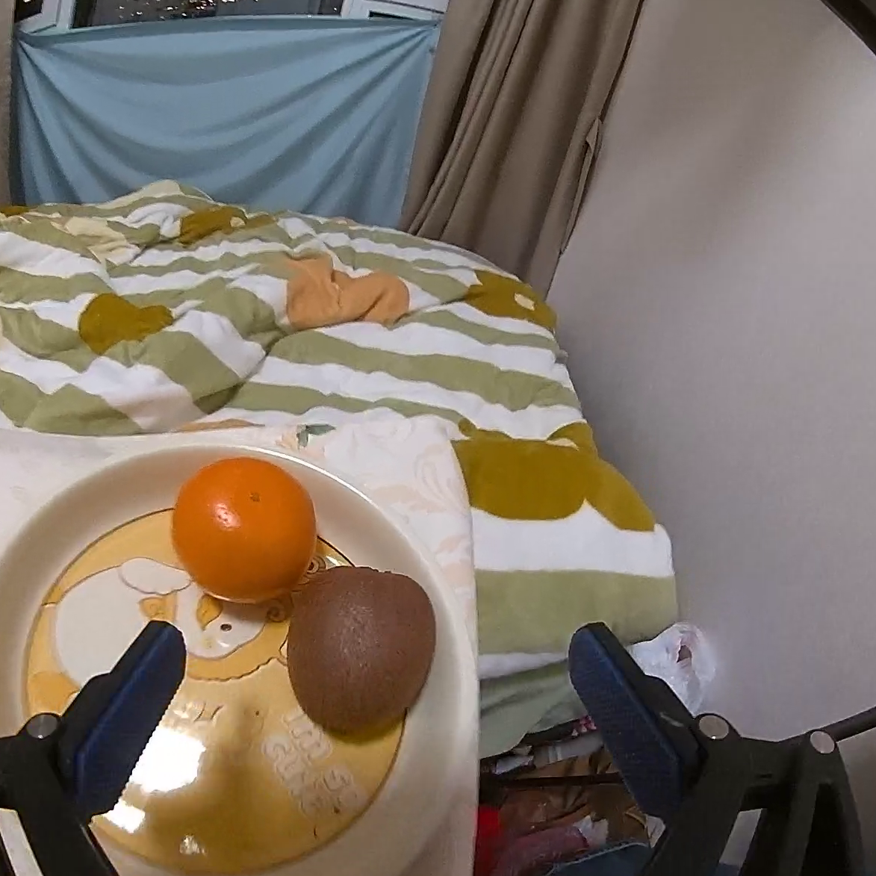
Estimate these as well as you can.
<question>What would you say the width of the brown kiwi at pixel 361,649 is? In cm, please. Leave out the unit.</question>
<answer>5.3</answer>
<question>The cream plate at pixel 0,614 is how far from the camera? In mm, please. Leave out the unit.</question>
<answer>137</answer>
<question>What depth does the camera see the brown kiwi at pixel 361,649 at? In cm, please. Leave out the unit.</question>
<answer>14.8</answer>
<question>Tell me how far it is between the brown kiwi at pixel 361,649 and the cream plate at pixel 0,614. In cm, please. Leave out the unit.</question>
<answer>14.9</answer>
